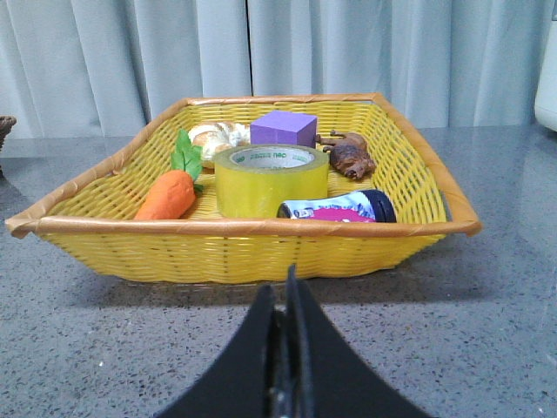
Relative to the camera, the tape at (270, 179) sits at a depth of 366 millimetres.
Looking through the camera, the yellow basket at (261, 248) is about 268 millimetres away.
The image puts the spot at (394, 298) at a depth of 287 millimetres.
